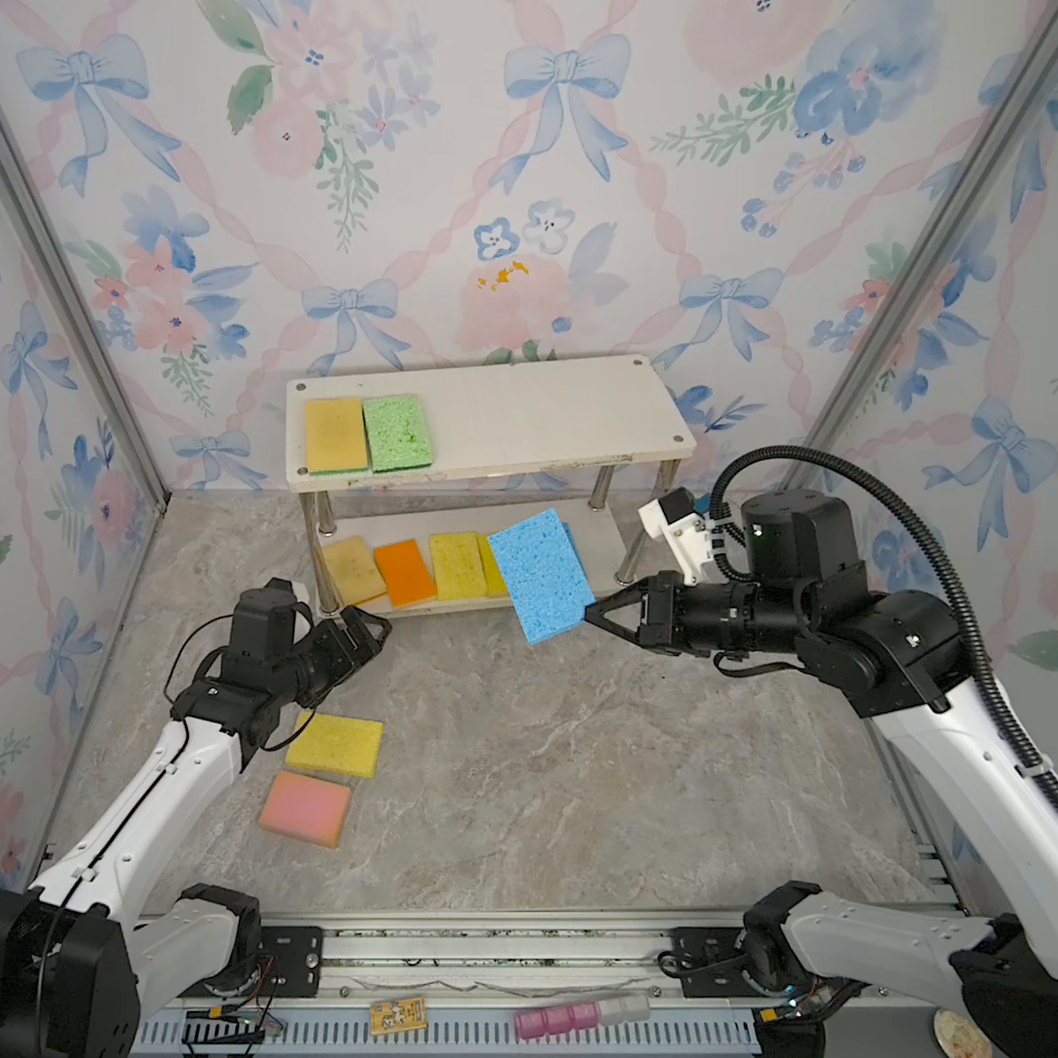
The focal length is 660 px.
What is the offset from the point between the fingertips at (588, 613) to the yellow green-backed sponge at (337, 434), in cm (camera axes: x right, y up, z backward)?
-26.6, 20.4, -15.4
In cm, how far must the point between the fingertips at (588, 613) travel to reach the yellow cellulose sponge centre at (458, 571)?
39.9
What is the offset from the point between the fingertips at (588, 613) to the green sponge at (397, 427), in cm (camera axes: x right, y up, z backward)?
-19.5, 21.3, -15.8
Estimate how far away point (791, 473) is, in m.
1.215
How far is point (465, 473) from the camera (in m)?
0.789
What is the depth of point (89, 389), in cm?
104.2
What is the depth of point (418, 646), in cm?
102.5
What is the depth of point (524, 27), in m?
0.738
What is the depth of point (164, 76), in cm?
76.6
